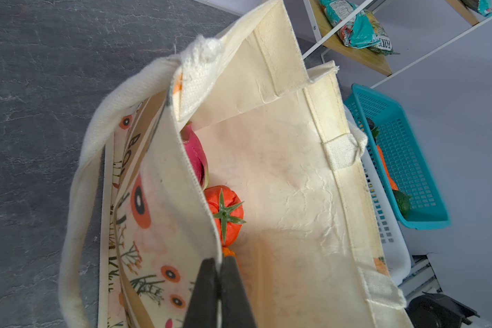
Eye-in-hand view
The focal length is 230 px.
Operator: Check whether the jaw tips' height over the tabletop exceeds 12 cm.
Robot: yep
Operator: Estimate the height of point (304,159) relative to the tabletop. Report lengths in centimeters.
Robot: approximately 17.7 cm
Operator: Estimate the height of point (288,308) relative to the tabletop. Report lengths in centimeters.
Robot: approximately 12.2 cm
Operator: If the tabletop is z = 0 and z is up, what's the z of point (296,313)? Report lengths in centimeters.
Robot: approximately 13.2 cm
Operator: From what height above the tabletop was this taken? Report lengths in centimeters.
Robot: approximately 36.8 cm
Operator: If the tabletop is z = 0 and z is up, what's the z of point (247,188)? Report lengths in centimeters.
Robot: approximately 8.4 cm
